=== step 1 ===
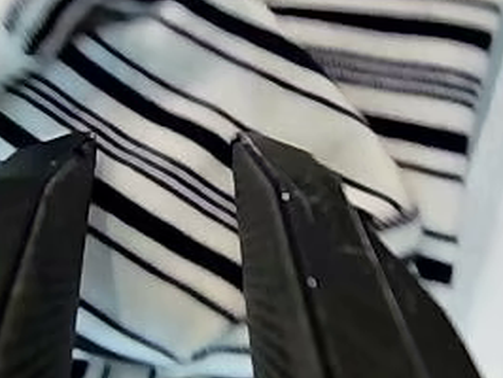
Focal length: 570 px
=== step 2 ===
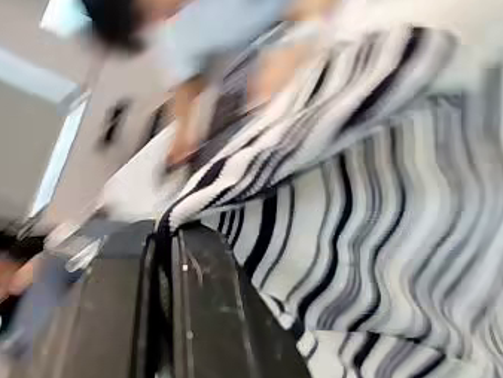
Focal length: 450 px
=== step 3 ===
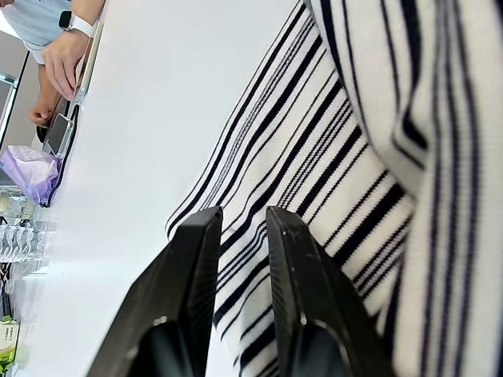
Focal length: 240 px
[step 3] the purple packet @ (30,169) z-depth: 46.1 centimeters
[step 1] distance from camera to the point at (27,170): 7.7 centimeters
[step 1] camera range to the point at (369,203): 10.8 centimeters
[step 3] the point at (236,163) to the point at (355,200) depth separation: 5.1 centimeters
